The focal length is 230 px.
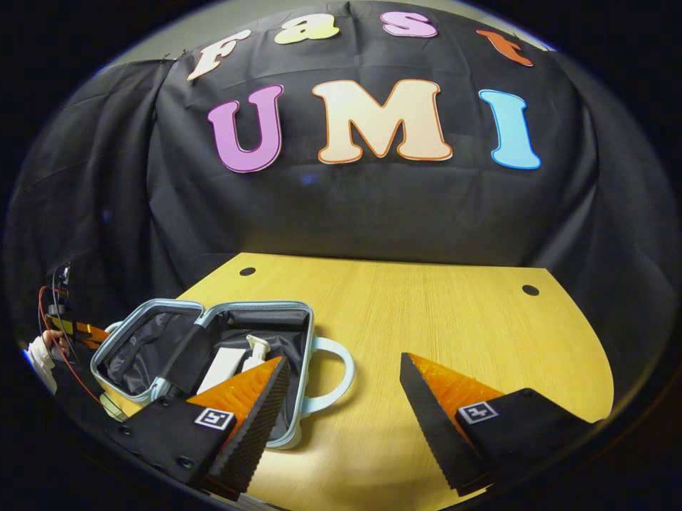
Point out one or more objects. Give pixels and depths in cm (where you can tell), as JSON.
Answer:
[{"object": "white pump bottle", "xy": [254, 348], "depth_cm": 37.8}, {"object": "wooden table", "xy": [442, 319], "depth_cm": 44.3}, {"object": "light-blue suitcase", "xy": [133, 333]}, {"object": "white tube", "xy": [222, 365], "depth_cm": 33.0}]

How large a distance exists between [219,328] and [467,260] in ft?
2.342

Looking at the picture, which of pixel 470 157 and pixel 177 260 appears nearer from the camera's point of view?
pixel 470 157

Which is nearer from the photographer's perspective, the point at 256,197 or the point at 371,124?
the point at 371,124

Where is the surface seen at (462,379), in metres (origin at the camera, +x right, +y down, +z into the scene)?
(0.068, 0.078, 0.095)

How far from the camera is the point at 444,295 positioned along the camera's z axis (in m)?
0.519

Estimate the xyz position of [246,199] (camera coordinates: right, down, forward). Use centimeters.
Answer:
(-31.6, -21.3, 68.8)

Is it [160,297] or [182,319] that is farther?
[160,297]

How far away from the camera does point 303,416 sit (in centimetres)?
22.1

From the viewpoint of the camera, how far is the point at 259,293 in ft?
1.964

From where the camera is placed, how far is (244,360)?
0.354 meters

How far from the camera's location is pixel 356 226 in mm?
668

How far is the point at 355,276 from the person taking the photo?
0.647 metres

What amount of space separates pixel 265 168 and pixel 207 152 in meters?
0.258

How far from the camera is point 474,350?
341mm

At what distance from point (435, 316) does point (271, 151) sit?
2.179ft

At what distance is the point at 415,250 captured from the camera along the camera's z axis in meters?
0.661

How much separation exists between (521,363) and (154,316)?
828 mm
